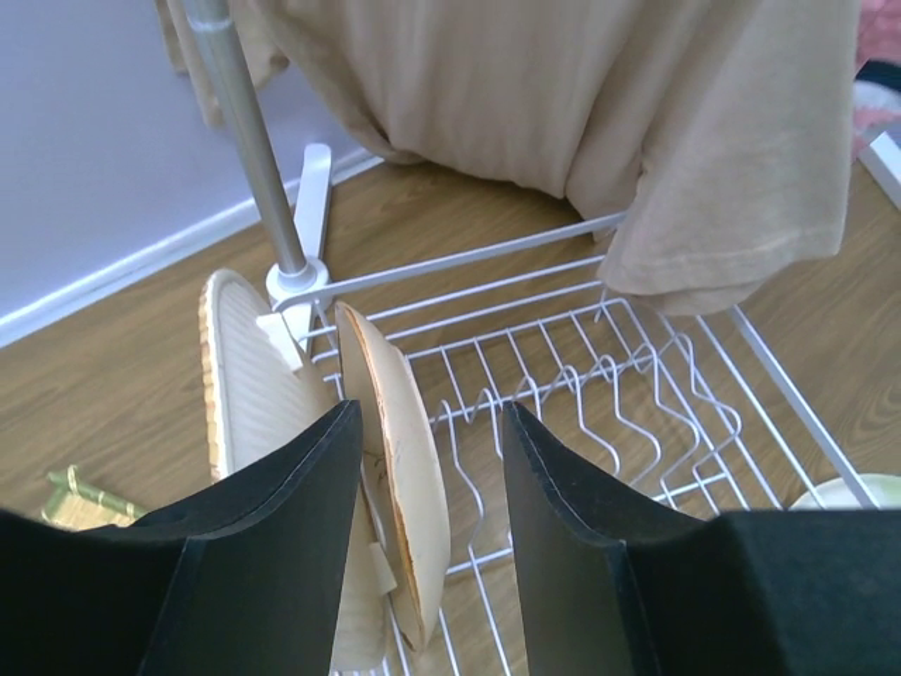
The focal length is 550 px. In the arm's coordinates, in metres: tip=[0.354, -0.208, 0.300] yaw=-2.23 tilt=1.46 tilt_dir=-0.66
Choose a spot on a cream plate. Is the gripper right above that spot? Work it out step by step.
Cream plate: at (401, 471)
Spot straight below the gripper: (441, 536)
Gap right in the image ≈ -0.016 m
Gap up in the image ≈ 0.018 m
Image right, in the arm's axes = (cos(yaw), sin(yaw)) = (cos(-2.23), sin(-2.23)) = (-0.612, -0.790)
Image up, in the arm's axes = (-sin(yaw), cos(yaw)) = (0.790, -0.612)
Move = gap right × image right + gap up × image up = -0.016 × (-0.612, -0.790) + 0.018 × (0.790, -0.612) = (0.024, 0.002) m
New position = tip + move = (0.354, -0.208) + (0.024, 0.002) = (0.378, -0.206) m
Length of the move = √(0.024² + 0.002²) = 0.024 m
Lined up (within 0.02 m)? 0.024 ≥ 0.02, so no
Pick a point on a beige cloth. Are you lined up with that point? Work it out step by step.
Beige cloth: at (698, 113)
Spot straight below the gripper: (441, 536)
Gap right in the image ≈ 0.123 m
Gap up in the image ≈ 0.171 m
Image right, in the arm's axes = (cos(yaw), sin(yaw)) = (cos(-2.23), sin(-2.23)) = (-0.612, -0.790)
Image up, in the arm's axes = (-sin(yaw), cos(yaw)) = (0.790, -0.612)
Move = gap right × image right + gap up × image up = 0.123 × (-0.612, -0.790) + 0.171 × (0.790, -0.612) = (0.060, -0.202) m
New position = tip + move = (0.354, -0.208) + (0.060, -0.202) = (0.414, -0.410) m
Length of the move = √(0.060² + (-0.202)²) = 0.211 m
Lined up (within 0.02 m)? 0.211 ≥ 0.02, so no
